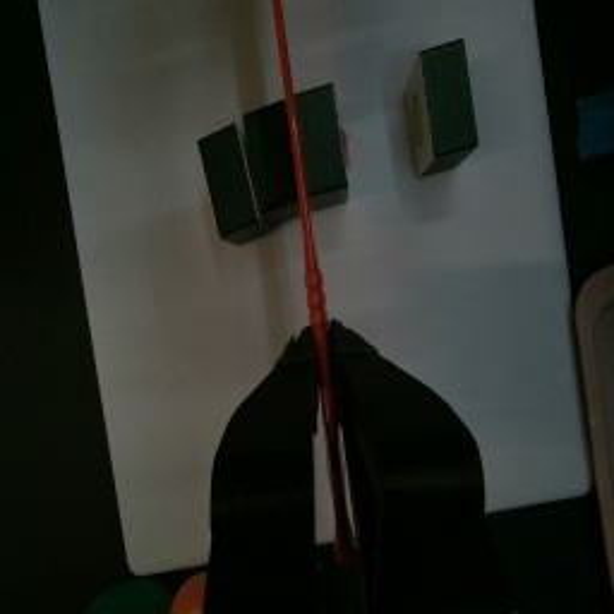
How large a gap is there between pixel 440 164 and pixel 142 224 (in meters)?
0.173

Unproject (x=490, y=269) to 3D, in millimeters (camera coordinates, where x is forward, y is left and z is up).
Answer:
(214, -104, 16)

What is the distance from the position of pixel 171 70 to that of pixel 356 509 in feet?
0.687

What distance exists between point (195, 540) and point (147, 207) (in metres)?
0.159

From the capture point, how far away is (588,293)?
0.206m

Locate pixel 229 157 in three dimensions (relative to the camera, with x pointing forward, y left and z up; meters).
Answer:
(0.181, 0.039, 0.055)

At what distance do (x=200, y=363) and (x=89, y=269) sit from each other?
0.081 metres

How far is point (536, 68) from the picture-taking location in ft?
0.678

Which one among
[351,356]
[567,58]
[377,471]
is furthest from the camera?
[567,58]

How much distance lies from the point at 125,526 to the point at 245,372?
0.110m

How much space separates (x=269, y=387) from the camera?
3.78 inches

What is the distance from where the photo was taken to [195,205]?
22.4 cm

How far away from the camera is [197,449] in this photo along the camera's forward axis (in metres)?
0.232

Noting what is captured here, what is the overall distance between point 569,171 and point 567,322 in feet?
0.210

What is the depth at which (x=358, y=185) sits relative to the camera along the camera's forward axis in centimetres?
21.7

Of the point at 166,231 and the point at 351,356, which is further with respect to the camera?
the point at 166,231

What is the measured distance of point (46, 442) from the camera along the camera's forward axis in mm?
240

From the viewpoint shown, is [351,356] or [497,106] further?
[497,106]

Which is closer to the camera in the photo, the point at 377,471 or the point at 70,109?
the point at 377,471

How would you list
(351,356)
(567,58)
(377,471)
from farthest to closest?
(567,58) → (351,356) → (377,471)

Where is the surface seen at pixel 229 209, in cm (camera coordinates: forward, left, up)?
(18.4, 4.0, 3.6)

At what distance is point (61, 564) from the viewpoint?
0.244m

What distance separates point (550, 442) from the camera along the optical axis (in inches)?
8.58
